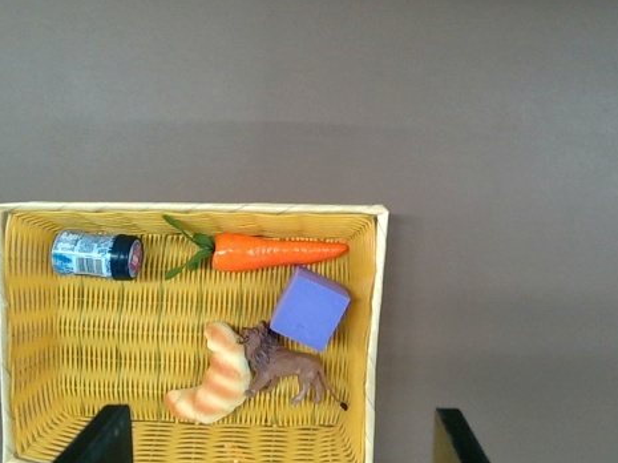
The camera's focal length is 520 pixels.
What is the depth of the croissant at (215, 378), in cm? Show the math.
Actual span ≈ 10.1 cm
Opposite edges: (191, 421), (237, 341)
Span in the image = √((237 - 191)² + (421 - 341)²) = 92 px
Distance from the camera = focal length × actual span / span in the image = 520 × 10.1 / 92 = 57.1 cm
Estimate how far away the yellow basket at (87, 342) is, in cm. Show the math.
Actual span ≈ 38.3 cm
Opposite edges: (1, 343), (377, 346)
Span in the image = √((377 - 1)² + (346 - 343)²) = 376 px
Distance from the camera = focal length × actual span / span in the image = 520 × 38.3 / 376 = 53.0 cm
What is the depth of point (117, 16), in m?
0.548
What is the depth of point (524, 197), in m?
0.565
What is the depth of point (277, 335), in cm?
56.4
